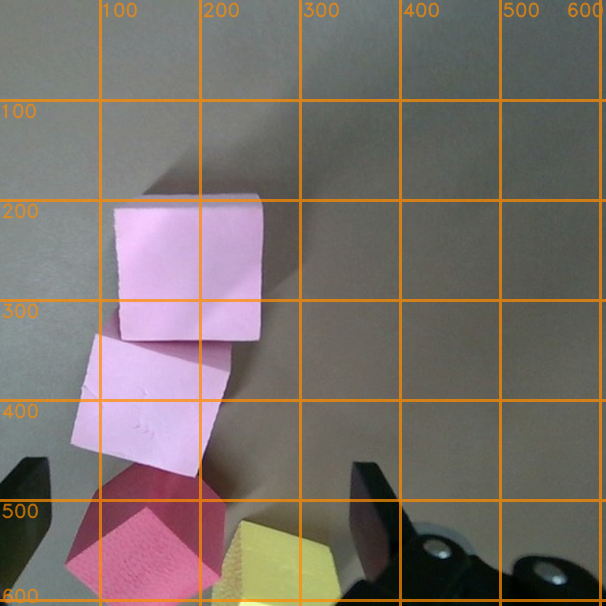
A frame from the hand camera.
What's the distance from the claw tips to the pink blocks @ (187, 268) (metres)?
Approx. 0.092 metres.
